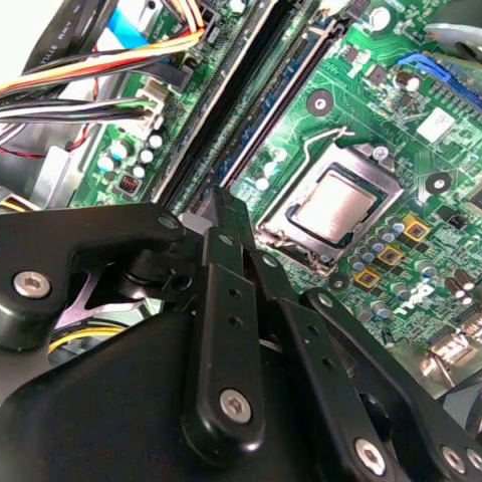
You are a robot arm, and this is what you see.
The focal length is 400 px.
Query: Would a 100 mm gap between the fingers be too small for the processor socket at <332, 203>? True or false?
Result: False.
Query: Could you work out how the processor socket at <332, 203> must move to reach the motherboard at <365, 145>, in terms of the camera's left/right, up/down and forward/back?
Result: Right: 10 mm; up: 26 mm; back: 14 mm.
